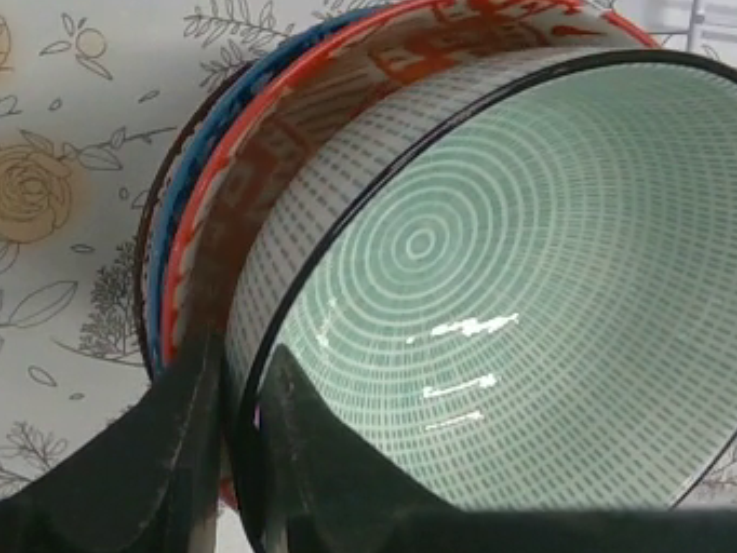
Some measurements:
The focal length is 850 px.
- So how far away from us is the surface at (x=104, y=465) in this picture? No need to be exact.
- Around 9 cm.
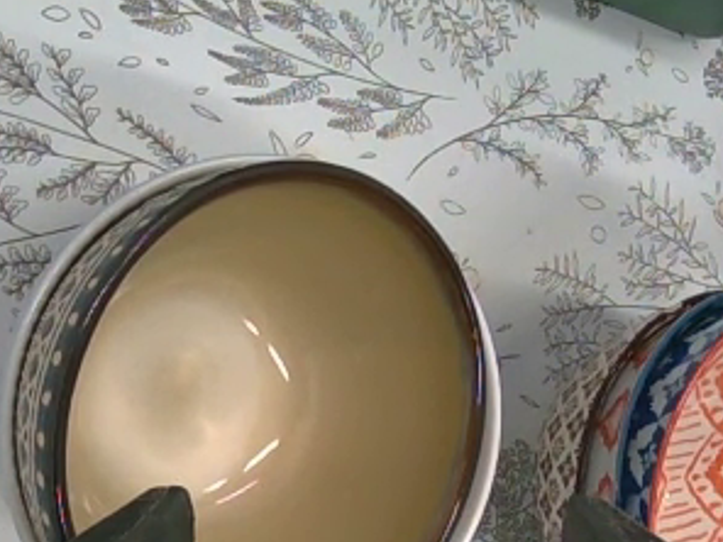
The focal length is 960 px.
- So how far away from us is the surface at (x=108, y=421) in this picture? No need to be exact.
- Around 22 cm.
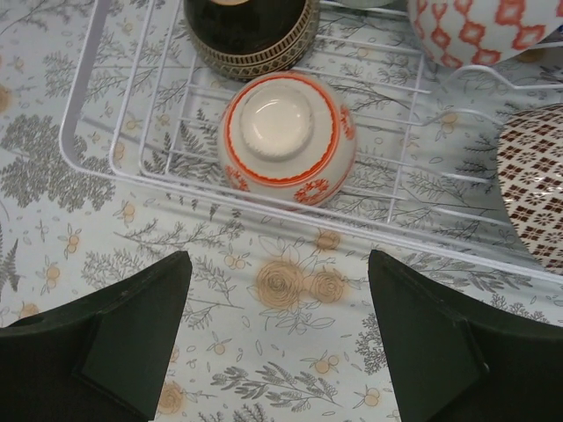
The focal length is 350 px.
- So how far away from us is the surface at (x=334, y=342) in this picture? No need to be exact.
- Around 29 cm.
